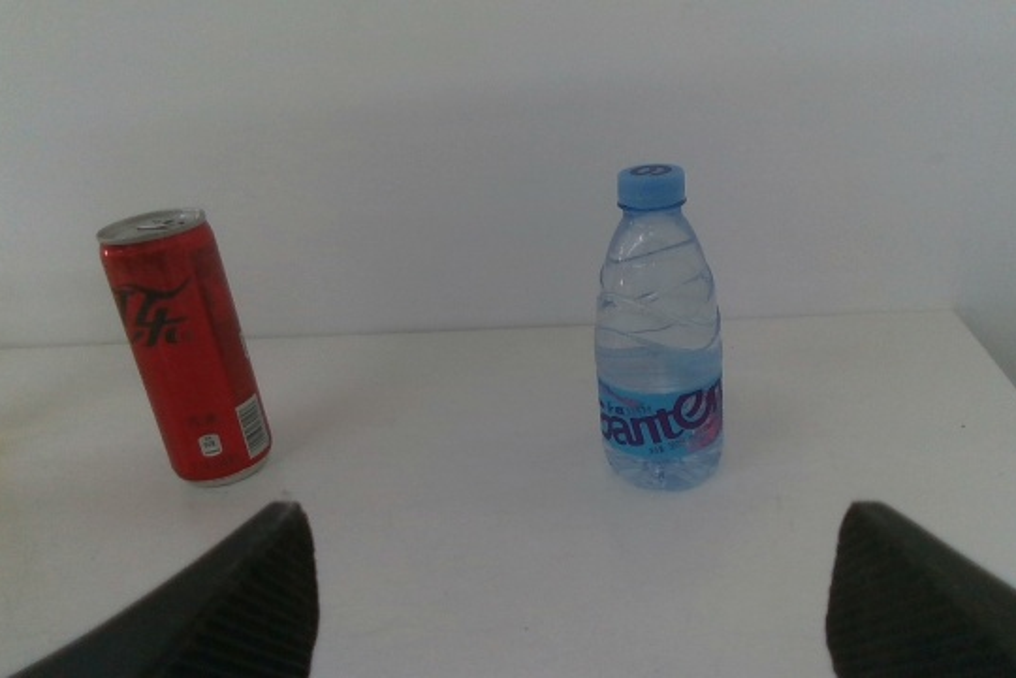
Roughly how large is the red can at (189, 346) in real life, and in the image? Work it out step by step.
Physical size ≈ 15.6 cm
Endpoints: (145, 213), (235, 481)
Size in the image = sqrt((235 - 145)^2 + (481 - 213)^2) = 283 px
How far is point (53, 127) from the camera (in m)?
0.64
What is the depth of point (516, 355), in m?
0.61
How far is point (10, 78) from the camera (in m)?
0.63
